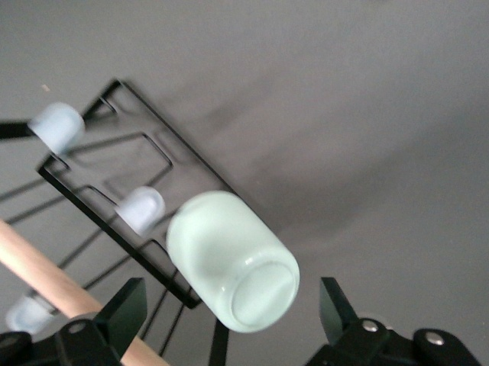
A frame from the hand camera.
Prompt: Does the pale green cup fit in 0.92 in of space side to side?
Response: no

Prompt: how long the pale green cup is in inches? Leave out the unit.
Response: 3.6

Prompt: Tell me the distance from the viewpoint to the black cup holder. Use inches. Leave out the unit.
Response: 12.5

